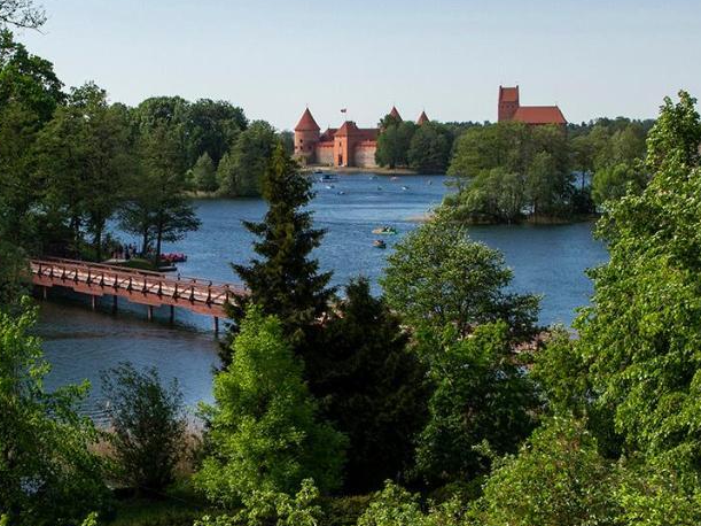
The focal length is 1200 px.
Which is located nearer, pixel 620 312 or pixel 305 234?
pixel 620 312

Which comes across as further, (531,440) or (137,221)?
(137,221)

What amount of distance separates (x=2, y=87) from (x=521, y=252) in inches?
1502

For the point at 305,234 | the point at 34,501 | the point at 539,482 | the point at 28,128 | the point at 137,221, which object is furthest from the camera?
the point at 137,221

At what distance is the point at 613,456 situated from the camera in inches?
1060

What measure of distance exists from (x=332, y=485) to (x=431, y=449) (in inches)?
129

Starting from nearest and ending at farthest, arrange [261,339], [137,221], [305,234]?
1. [261,339]
2. [305,234]
3. [137,221]

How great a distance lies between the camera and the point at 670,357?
20.5 m

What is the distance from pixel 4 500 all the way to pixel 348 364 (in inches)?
423

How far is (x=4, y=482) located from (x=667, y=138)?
1456cm

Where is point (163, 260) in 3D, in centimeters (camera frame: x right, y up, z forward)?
(-1153, 19, 7339)

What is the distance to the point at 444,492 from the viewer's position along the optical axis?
2585cm

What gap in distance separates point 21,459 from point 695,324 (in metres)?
11.8

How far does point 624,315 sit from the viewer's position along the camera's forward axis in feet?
72.6

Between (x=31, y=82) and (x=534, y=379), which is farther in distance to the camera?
(x=31, y=82)

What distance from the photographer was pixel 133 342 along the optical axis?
2056 inches

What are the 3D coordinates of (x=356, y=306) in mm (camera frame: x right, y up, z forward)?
(131, -1089, 30304)

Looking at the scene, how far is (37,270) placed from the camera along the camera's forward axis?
60.9 m

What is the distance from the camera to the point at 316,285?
30.5 meters

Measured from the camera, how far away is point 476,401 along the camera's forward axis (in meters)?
28.8

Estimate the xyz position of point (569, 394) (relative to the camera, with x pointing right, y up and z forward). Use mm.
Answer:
(4869, -2957, 27351)

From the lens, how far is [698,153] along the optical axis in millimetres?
25795

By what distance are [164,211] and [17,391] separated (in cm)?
4985
